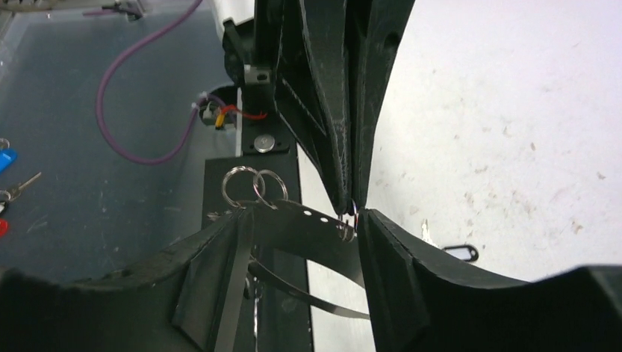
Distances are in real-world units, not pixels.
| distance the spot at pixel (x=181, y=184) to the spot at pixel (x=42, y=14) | 530 millimetres |
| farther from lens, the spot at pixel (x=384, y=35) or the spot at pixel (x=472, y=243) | the spot at pixel (x=472, y=243) |
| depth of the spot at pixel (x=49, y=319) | 39 millimetres |
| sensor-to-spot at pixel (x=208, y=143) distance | 488 millimetres |
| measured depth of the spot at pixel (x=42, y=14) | 645 millimetres |
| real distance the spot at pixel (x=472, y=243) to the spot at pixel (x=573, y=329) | 416 millimetres |
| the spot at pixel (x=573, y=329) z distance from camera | 35 millimetres |
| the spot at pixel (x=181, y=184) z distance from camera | 454 millimetres |
